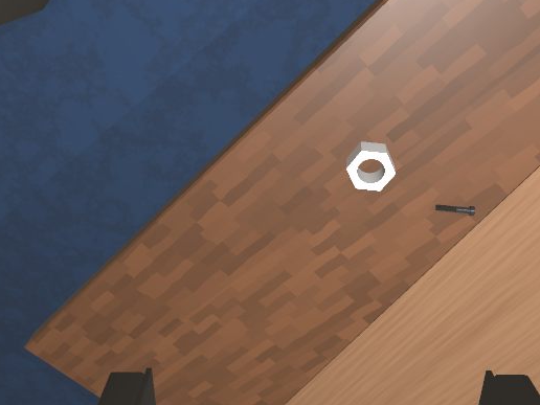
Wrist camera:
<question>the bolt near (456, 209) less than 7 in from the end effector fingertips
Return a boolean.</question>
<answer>False</answer>
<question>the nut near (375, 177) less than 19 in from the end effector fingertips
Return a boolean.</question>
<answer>True</answer>
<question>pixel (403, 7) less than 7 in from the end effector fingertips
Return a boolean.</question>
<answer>False</answer>
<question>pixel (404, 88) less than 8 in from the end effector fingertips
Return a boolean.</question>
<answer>False</answer>
